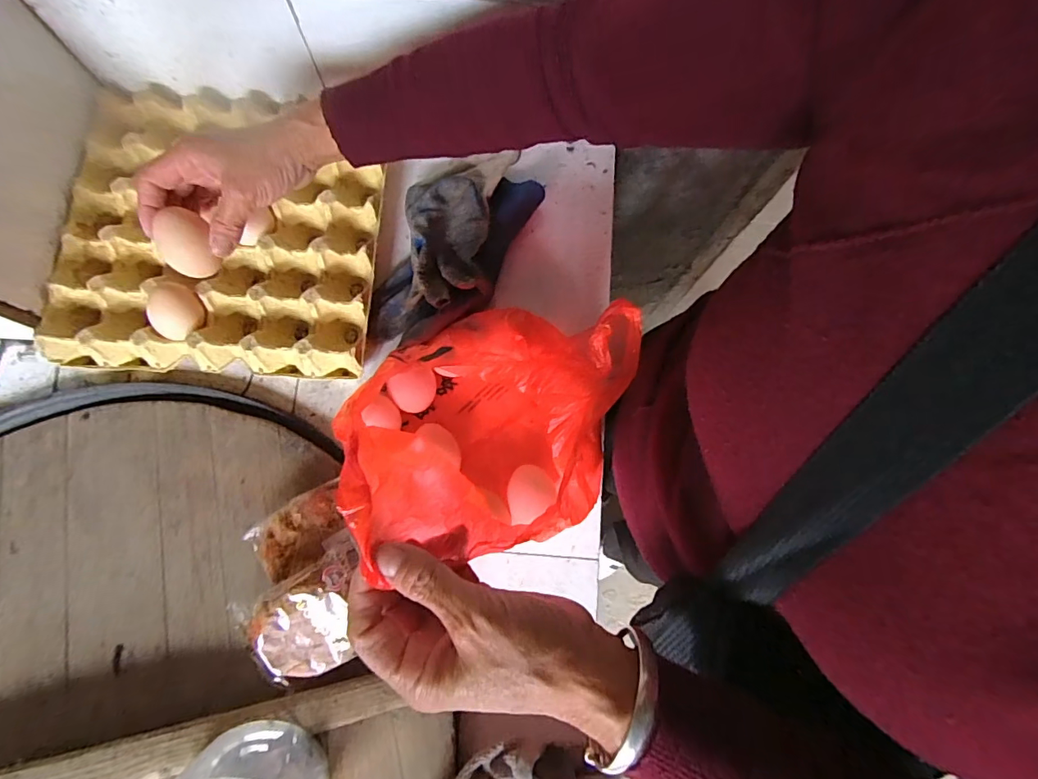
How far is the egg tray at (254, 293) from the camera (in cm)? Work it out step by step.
Edges: (62, 230), (379, 230)
Physical size ≈ 31.1 cm
Apparent size = 379 - 62 = 317 px
Focal length ≈ 470 px
Depth = focal length * physical size / apparent size = 470 * 31.1 / 317 = 46.1 cm
